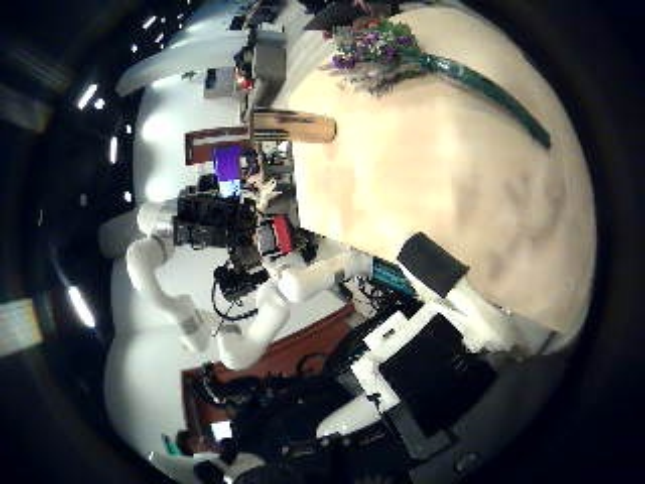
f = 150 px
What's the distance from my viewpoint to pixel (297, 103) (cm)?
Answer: 61.3 centimeters
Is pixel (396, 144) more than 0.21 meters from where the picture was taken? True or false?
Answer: true
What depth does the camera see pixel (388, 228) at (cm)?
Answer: 41.1 centimeters
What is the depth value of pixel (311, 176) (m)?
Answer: 0.681 meters
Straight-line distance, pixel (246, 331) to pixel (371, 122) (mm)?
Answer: 731 millimeters
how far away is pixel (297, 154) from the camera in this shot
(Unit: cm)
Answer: 74.0 centimeters
